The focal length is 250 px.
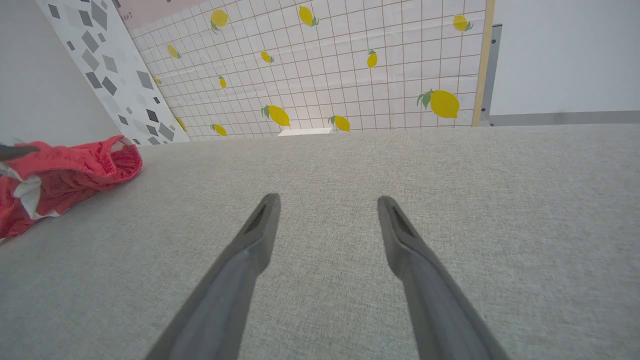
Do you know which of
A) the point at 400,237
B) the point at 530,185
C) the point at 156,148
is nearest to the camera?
the point at 400,237

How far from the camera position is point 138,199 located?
0.32 m

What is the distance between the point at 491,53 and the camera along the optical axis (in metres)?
0.73

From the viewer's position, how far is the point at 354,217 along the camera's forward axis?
204 millimetres

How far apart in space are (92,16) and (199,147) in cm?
108.2

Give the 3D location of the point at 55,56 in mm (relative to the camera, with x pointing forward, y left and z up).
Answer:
(1341, 1536, 709)

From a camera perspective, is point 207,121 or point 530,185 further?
point 207,121

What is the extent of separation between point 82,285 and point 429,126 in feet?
2.73

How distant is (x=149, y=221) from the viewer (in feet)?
0.87

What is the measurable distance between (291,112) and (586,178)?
843 mm

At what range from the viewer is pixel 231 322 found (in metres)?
0.06

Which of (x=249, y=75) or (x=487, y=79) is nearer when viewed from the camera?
(x=487, y=79)

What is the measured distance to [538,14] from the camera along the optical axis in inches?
25.91

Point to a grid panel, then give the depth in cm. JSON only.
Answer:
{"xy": [350, 75], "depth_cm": 76.8}

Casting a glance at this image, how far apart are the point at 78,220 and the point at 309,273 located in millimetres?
337

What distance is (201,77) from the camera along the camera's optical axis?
0.97 m

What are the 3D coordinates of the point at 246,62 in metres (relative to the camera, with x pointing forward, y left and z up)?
(0.861, 0.257, 0.407)

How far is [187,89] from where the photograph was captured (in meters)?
1.03
